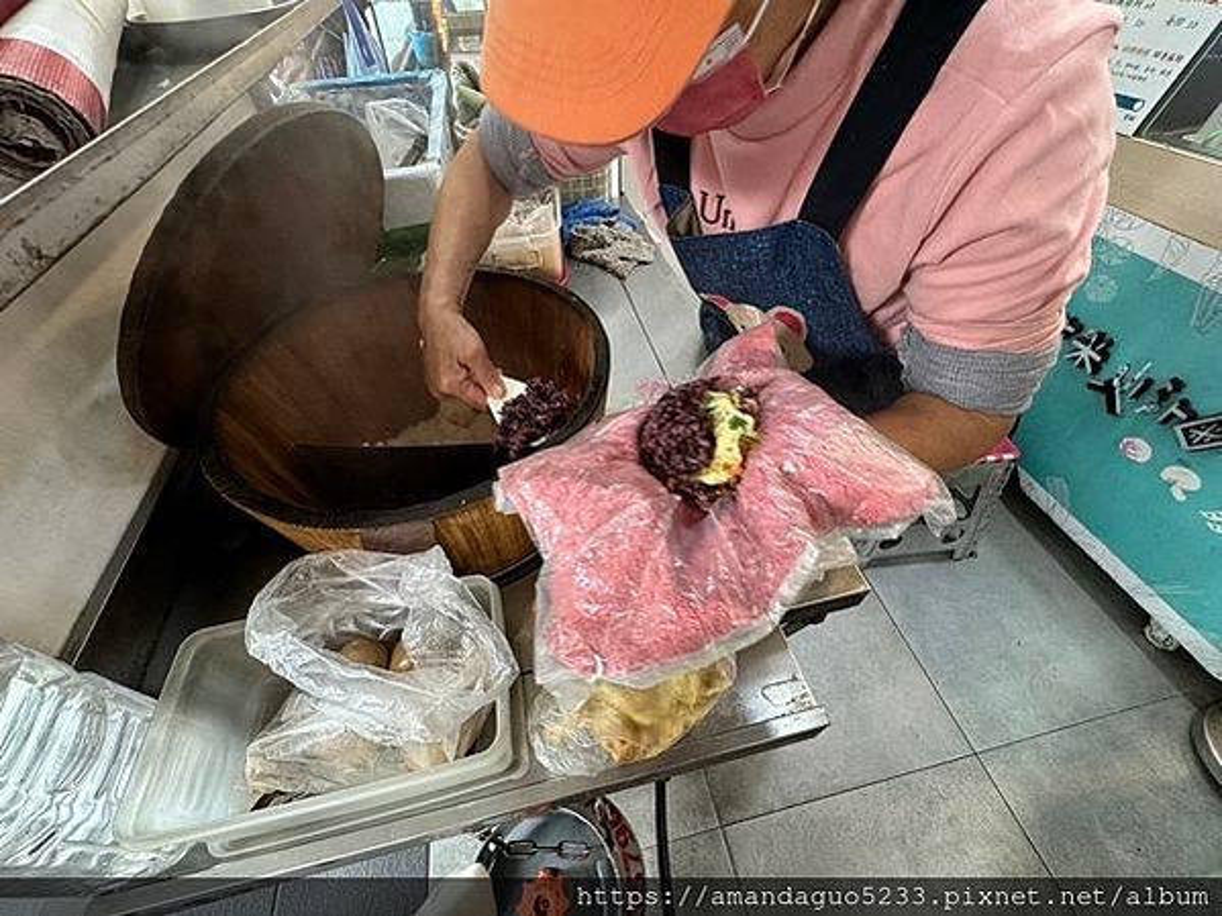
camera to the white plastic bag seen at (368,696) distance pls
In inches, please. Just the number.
24.4
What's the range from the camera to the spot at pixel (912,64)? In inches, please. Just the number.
24.3
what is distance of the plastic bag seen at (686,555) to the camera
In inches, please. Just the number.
22.2
